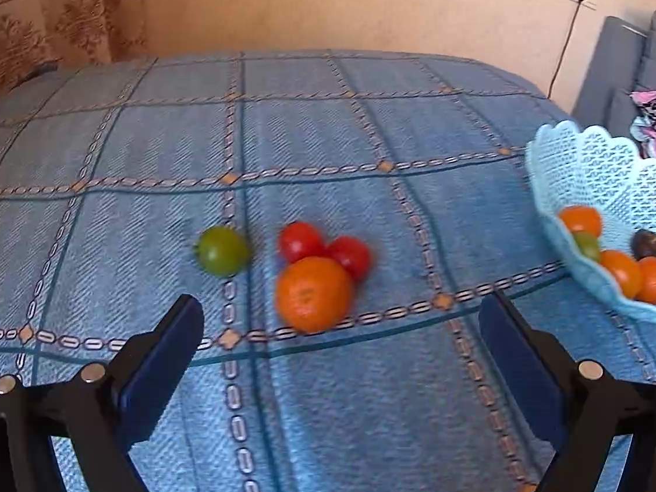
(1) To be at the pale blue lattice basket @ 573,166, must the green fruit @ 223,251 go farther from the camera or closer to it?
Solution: farther
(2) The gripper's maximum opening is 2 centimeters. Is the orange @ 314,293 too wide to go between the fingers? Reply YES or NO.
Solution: YES
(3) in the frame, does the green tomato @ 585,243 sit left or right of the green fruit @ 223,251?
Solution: right
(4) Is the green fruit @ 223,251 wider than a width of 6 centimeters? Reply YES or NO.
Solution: NO
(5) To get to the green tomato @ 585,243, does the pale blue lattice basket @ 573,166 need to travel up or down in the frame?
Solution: down
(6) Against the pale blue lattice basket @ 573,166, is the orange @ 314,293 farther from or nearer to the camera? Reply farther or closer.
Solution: closer
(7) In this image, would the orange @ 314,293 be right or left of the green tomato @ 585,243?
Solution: left
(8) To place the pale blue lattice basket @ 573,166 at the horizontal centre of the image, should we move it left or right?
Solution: left
